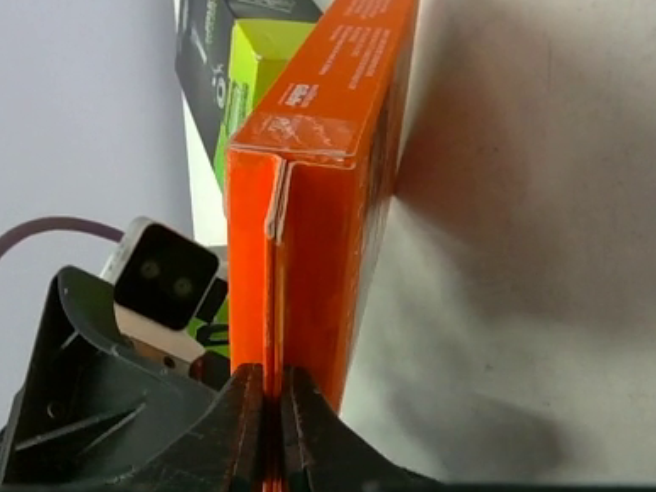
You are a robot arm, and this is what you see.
Depth to the spot at x=531, y=328, please. Round it. Spell it out. twenty-three centimetres
Estimate the true distance between the spot at x=209, y=206 and the spot at x=346, y=279. Round it. Spell it out. fifty-two centimetres
Find the distance between the spot at x=341, y=238 and the camera. Round it. Spell it out. twelve centimetres
